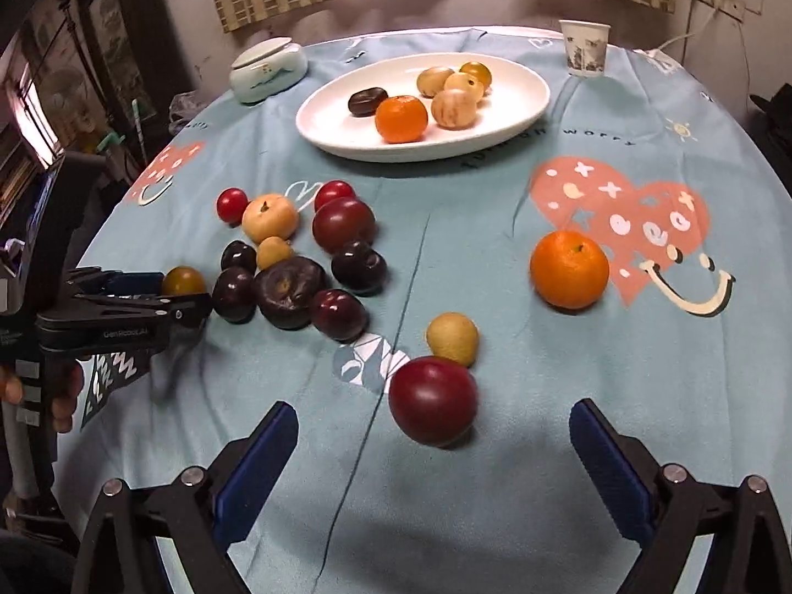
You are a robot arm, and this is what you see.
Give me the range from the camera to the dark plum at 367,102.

29.7 cm

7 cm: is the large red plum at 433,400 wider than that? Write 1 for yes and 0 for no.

0

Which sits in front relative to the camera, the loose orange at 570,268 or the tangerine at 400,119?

the loose orange

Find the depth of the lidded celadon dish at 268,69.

37.0 cm

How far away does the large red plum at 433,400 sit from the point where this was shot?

13.1 cm

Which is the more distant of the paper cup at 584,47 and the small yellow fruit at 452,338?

the paper cup

